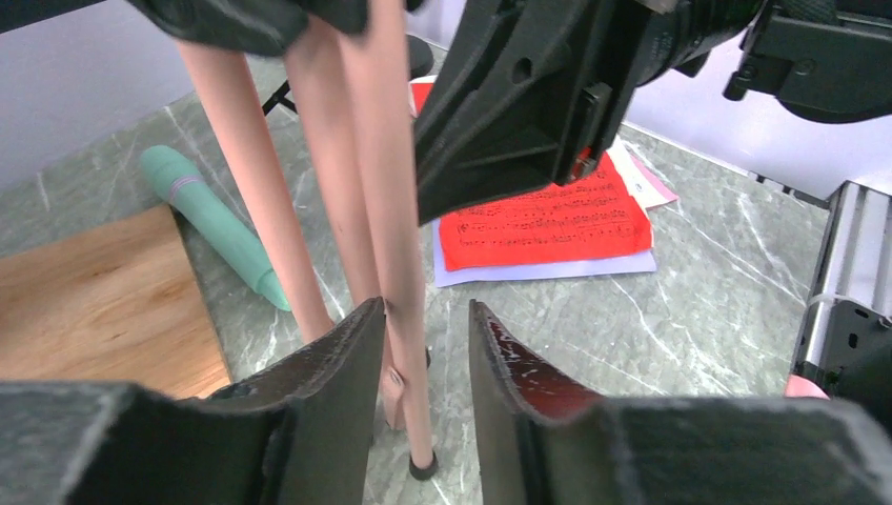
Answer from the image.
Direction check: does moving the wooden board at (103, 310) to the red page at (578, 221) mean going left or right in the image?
Right.
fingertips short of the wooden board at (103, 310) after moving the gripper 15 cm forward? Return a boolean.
False
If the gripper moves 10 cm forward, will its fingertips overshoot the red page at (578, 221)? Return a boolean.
False
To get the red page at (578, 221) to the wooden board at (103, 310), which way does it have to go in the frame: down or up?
Down.
